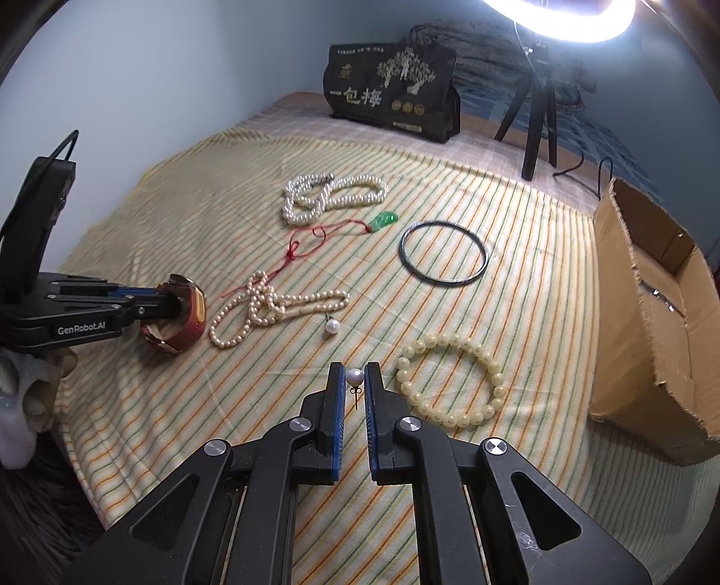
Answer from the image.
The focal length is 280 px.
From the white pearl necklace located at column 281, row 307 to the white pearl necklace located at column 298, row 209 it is 114 millimeters.
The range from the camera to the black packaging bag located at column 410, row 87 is 309 millimeters.
